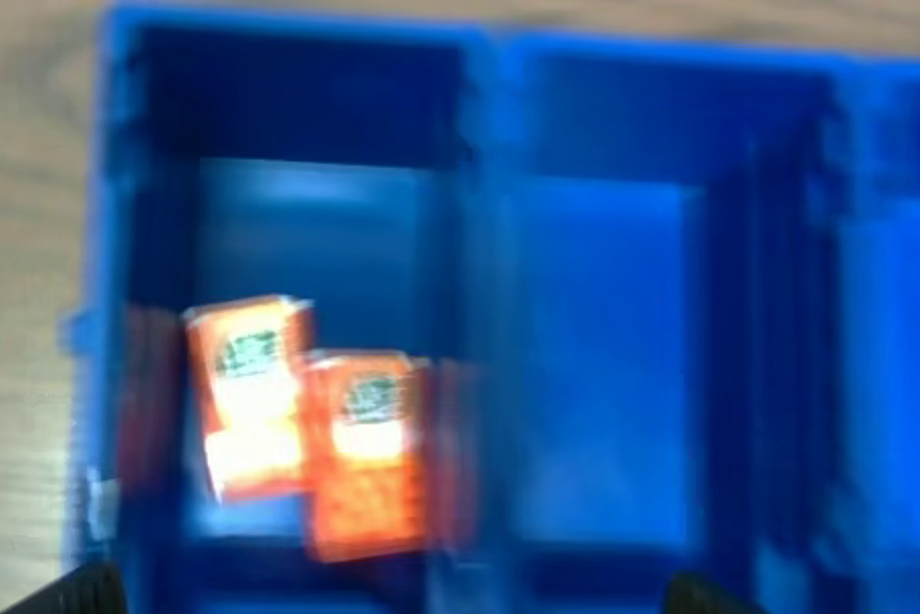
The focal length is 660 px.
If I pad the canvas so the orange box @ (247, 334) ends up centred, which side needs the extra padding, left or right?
left
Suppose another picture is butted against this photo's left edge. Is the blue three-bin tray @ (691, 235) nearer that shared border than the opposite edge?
no
